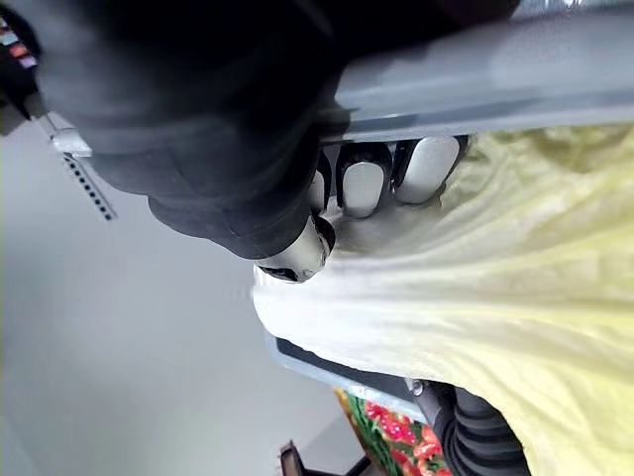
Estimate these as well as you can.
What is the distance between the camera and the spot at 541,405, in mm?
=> about 97mm
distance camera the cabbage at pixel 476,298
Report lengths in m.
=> about 0.100m
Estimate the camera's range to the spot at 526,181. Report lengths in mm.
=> about 96mm
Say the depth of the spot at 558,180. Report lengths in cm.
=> about 9.2cm
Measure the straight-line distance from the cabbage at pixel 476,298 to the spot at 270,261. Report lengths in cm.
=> about 7.0cm
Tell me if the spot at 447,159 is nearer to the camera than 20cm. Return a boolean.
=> true
